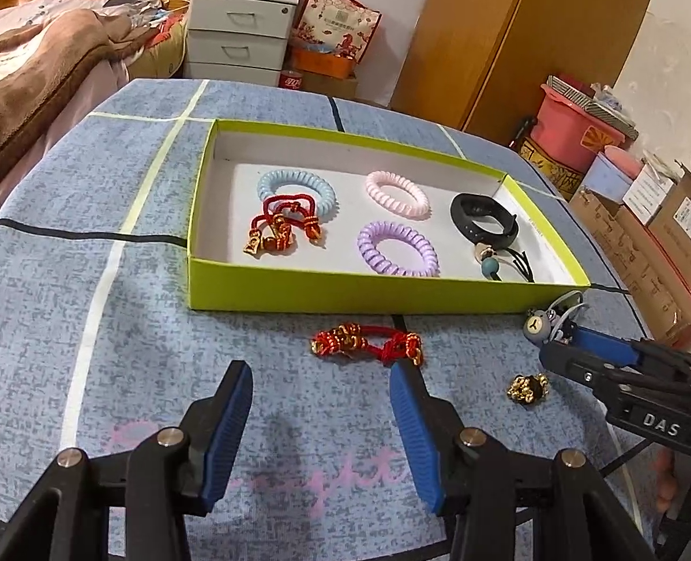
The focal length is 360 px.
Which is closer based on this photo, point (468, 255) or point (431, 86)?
point (468, 255)

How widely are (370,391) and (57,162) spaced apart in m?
0.270

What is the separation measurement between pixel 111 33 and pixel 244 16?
1.551 ft

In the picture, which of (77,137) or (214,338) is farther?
(77,137)

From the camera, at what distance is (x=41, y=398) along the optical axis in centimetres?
10.0

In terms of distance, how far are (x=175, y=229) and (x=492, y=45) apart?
1.126m

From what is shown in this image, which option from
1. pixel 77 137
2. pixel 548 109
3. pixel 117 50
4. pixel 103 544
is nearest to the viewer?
pixel 103 544

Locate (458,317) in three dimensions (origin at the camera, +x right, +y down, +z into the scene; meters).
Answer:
(0.069, 0.022, 0.207)

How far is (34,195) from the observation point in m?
0.164

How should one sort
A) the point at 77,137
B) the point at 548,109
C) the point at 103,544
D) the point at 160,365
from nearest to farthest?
the point at 103,544 < the point at 160,365 < the point at 77,137 < the point at 548,109

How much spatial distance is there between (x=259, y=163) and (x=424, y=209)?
0.130 metres

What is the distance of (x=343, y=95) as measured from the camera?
1503 mm

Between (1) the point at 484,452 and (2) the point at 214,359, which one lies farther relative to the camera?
(2) the point at 214,359

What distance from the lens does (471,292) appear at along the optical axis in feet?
0.625

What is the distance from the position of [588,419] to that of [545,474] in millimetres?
165

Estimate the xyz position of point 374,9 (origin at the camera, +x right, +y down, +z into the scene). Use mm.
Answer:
(169, -1315, 1356)

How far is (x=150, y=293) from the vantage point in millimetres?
155

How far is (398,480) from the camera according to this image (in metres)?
0.131

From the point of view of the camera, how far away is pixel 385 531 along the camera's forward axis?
11.4 centimetres

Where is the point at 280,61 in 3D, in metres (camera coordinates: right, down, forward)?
(-0.234, -0.827, 1.144)

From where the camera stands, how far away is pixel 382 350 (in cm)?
17.1

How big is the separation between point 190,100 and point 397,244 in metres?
0.265

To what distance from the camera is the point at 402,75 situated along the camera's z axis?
1.584m
